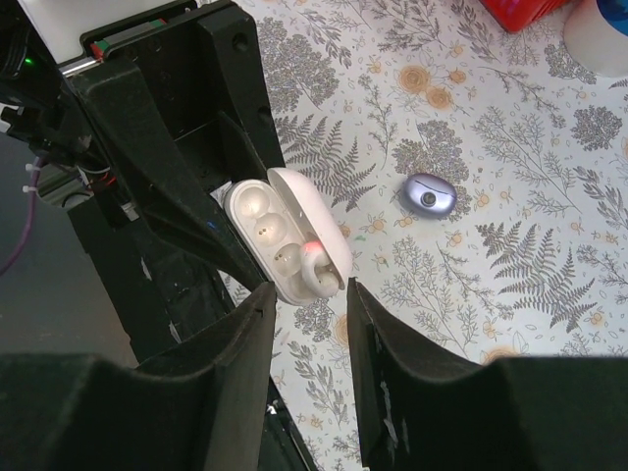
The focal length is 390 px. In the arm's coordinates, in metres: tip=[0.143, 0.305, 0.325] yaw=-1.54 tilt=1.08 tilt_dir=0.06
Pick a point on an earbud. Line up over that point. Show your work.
Earbud: at (324, 284)
Going straight down, the gripper lands at: (315, 294)
Error right in the image ≈ 0.004 m
Error up in the image ≈ 0.005 m
Image right, in the arm's axes = (cos(yaw), sin(yaw)) = (cos(-1.54), sin(-1.54)) = (0.031, -1.000)
Image up, in the arm's axes = (-sin(yaw), cos(yaw)) = (1.000, 0.031)
Move = error right × image right + error up × image up = 0.004 × (0.031, -1.000) + 0.005 × (1.000, 0.031) = (0.005, -0.004) m
Goal = tip + move = (0.143, 0.305) + (0.005, -0.004) = (0.148, 0.301) m
Length of the move = √(0.005² + (-0.004)²) = 0.006 m
Lined up already (within 0.02 m)? 0.006 < 0.02, so yes
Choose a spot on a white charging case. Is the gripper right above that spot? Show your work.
White charging case: at (278, 216)
Going straight down, the gripper lands at: (315, 294)
Error right in the image ≈ -0.017 m
Error up in the image ≈ 0.036 m
Image right, in the arm's axes = (cos(yaw), sin(yaw)) = (cos(-1.54), sin(-1.54)) = (0.031, -1.000)
Image up, in the arm's axes = (-sin(yaw), cos(yaw)) = (1.000, 0.031)
Move = error right × image right + error up × image up = -0.017 × (0.031, -1.000) + 0.036 × (1.000, 0.031) = (0.035, 0.018) m
Goal = tip + move = (0.143, 0.305) + (0.035, 0.018) = (0.178, 0.323) m
Length of the move = √(0.035² + 0.018²) = 0.039 m
Lined up (within 0.02 m)? 0.039 ≥ 0.02, so no
